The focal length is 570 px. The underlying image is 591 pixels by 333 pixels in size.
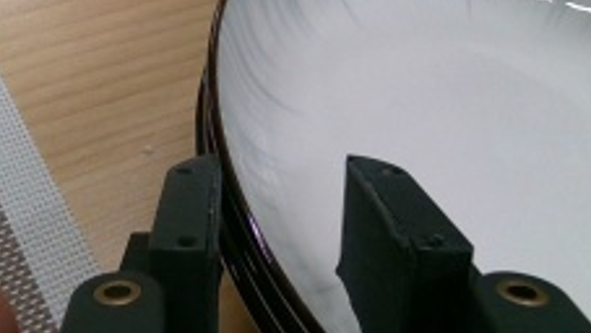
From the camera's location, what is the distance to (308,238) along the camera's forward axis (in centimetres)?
13.2

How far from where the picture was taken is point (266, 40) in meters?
0.15

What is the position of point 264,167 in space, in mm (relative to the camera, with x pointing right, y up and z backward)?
(-8, 0, -135)

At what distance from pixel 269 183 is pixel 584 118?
131 mm

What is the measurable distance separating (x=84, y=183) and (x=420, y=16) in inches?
4.80

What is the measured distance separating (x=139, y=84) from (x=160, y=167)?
0.03 meters

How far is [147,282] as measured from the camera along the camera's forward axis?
0.220 feet

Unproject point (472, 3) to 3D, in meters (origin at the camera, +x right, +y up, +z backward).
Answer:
(0.060, 0.055, -0.200)

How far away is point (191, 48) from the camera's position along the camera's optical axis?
0.18 m

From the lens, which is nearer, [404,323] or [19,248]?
[404,323]

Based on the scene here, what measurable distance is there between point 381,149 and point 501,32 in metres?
0.07

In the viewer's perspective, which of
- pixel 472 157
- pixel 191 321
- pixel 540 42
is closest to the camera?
pixel 191 321

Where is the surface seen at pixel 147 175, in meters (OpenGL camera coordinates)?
(-0.041, -0.002, -0.152)

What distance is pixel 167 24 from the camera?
0.19 metres

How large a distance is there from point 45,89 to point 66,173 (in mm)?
29

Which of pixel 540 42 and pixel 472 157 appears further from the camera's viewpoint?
pixel 540 42

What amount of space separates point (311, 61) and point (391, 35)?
36mm

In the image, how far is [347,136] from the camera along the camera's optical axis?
0.547 ft

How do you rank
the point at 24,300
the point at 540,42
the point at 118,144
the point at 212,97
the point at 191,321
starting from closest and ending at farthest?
the point at 191,321, the point at 212,97, the point at 24,300, the point at 118,144, the point at 540,42

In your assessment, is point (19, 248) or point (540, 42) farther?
point (540, 42)

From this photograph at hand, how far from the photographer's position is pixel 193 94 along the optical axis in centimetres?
17.3

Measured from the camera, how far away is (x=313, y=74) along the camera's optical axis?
0.17m

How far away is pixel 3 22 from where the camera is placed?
166mm
